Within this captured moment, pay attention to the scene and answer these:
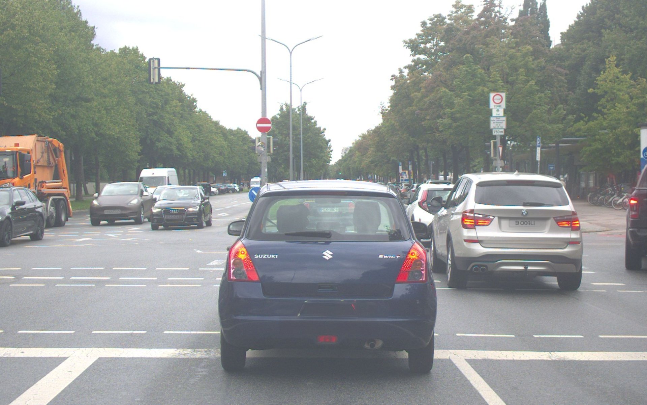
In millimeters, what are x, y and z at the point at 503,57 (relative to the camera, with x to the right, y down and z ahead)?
(9114, -6953, 57591)

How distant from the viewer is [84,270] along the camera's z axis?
749 inches

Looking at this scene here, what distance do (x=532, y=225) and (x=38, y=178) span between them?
2713 cm

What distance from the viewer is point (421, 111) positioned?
76.4 metres

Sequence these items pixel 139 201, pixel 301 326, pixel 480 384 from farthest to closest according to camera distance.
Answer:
pixel 139 201
pixel 480 384
pixel 301 326

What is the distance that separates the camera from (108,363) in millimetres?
9414

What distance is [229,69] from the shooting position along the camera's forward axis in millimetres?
42857

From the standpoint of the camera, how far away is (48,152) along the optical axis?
42310mm

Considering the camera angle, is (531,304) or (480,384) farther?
(531,304)

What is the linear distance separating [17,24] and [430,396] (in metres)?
48.9

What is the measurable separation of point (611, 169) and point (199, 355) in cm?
5663

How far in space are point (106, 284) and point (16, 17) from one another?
41901mm

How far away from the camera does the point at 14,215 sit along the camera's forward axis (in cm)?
2845

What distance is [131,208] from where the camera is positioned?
43.2 meters

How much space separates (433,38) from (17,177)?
145 ft

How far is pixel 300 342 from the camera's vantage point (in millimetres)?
8213

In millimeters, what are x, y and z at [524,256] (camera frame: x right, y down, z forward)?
(2665, 758, 15160)

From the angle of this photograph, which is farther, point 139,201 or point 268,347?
point 139,201

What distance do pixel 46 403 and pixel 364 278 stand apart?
236 centimetres

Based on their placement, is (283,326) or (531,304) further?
(531,304)

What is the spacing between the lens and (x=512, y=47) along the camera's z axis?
2212 inches

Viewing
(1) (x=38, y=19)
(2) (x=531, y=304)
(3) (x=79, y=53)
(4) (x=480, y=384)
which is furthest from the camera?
(3) (x=79, y=53)

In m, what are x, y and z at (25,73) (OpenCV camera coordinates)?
(-14.05, -5.88, 54.84)
